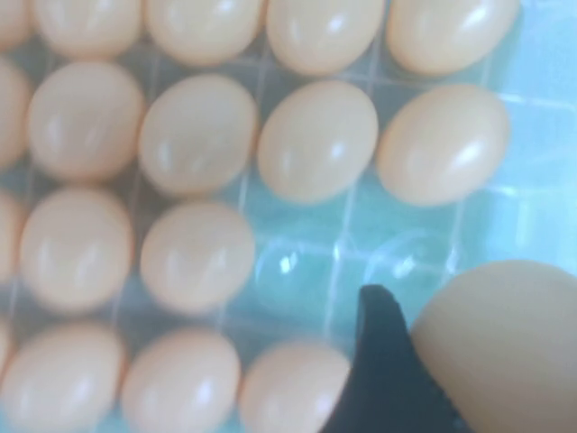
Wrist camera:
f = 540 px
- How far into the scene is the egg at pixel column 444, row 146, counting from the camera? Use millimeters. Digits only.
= 204
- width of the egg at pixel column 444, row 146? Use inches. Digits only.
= 2.0
